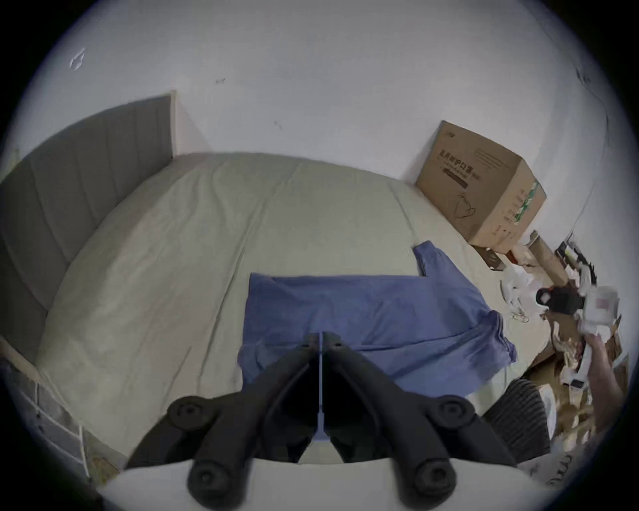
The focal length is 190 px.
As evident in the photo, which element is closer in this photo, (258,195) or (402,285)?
(402,285)

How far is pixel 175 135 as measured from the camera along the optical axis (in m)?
0.688

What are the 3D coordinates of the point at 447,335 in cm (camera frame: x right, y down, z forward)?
(27.5, 17.1, 32.5)

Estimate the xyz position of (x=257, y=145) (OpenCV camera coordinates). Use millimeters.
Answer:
(-329, -587, 855)

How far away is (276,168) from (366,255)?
557 mm

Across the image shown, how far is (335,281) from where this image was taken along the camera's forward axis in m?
0.368

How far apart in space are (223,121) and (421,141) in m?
1.133

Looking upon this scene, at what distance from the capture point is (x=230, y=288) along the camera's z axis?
307 millimetres

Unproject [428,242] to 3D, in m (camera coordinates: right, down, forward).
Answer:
(0.349, -0.045, 0.546)

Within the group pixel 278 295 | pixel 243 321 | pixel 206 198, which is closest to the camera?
pixel 243 321

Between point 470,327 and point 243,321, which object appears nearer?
point 243,321

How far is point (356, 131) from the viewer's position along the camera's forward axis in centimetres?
86.9

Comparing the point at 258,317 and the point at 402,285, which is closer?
the point at 258,317

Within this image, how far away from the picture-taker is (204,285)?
11.67 inches

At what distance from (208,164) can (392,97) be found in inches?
38.63

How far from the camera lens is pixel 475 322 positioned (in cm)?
35.9

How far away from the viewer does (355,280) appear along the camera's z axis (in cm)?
38.0

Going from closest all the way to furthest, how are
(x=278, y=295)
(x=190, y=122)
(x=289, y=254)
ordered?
(x=278, y=295), (x=289, y=254), (x=190, y=122)

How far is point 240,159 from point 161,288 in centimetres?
71.3

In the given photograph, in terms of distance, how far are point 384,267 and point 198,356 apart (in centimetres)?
41.7

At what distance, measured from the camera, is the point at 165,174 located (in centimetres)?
55.7

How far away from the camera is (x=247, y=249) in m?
0.381

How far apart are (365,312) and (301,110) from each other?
94.9 centimetres
